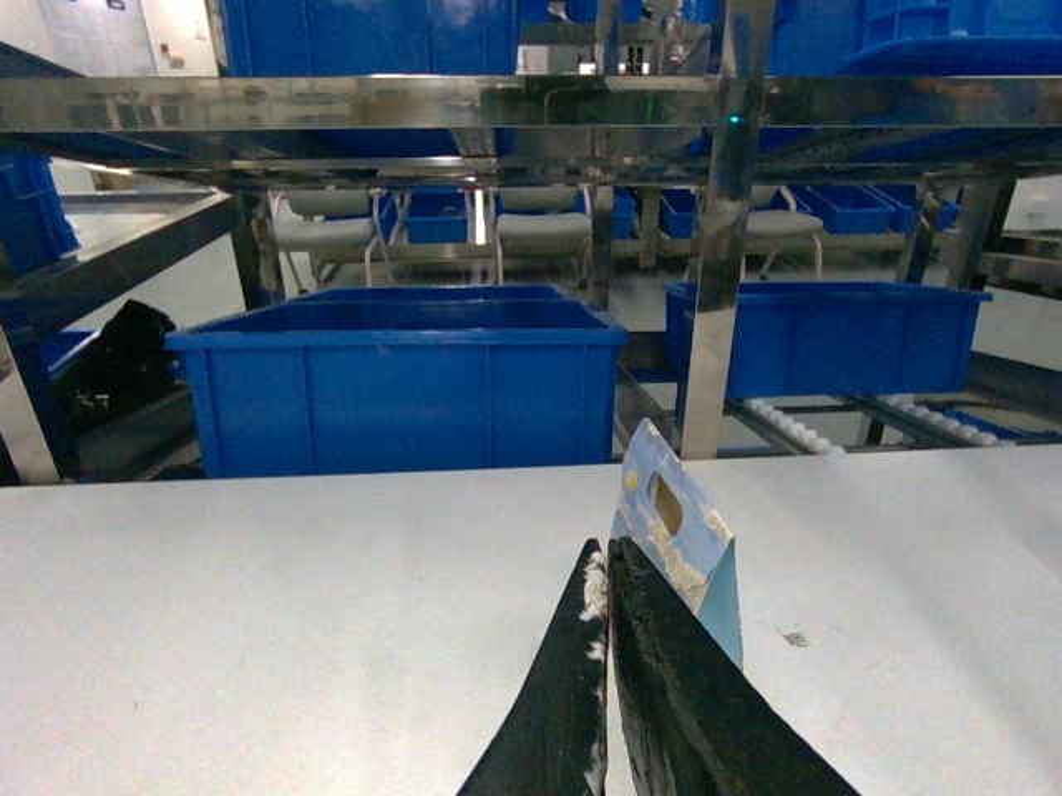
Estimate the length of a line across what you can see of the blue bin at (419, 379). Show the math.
True size ≈ 43.7 cm
Endpoints: (191, 387), (614, 373)
Size in pixels = √((614 − 191)² + (387 − 373)²) = 423 px
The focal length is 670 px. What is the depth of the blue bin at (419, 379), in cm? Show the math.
Distance from the camera = focal length × true size ÷ size in pixels = 670 × 43.7 ÷ 423 = 69.2 cm
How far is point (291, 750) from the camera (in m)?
0.39
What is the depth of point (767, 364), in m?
1.09
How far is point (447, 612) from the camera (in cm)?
48.9
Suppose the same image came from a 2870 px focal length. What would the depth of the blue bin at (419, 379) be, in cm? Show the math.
Distance from the camera = focal length × true size ÷ size in pixels = 2870 × 43.7 ÷ 423 = 296.5 cm
